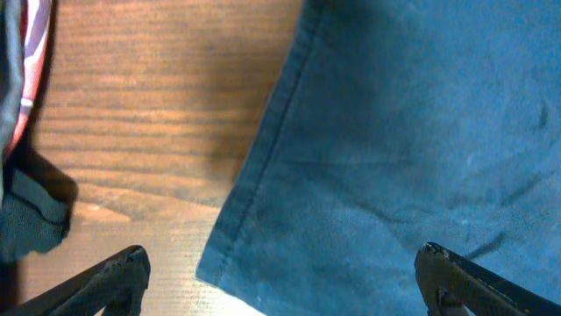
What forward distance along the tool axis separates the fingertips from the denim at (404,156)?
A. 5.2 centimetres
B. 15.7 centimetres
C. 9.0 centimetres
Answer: C
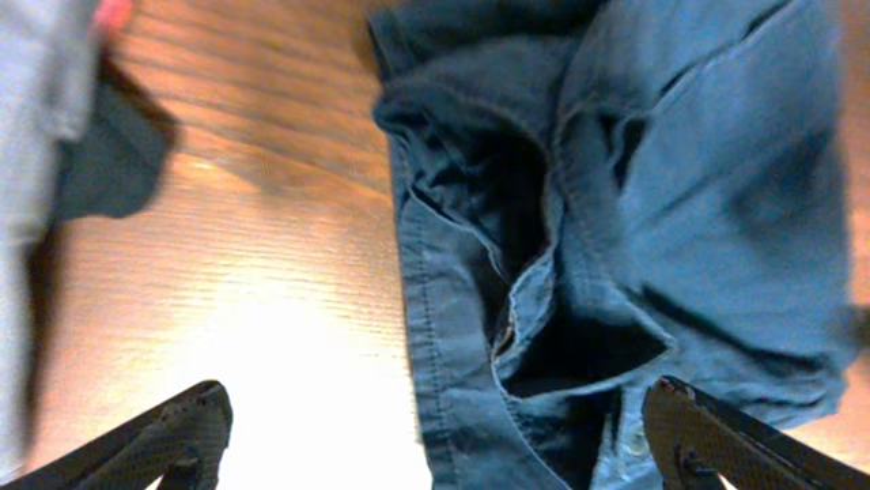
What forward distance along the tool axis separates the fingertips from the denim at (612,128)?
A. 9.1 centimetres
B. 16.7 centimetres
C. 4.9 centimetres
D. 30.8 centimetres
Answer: B
